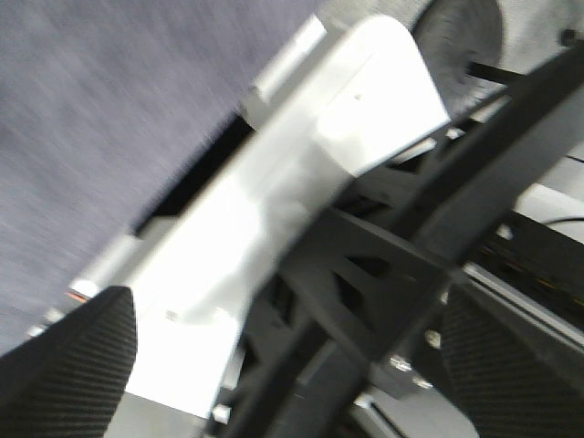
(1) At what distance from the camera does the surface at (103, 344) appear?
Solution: Roughly 10.0 centimeters.
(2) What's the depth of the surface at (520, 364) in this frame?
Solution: Roughly 8.7 centimeters.
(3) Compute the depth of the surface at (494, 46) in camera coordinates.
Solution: Roughly 141.0 centimeters.
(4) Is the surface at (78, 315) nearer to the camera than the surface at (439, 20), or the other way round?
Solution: The surface at (78, 315).
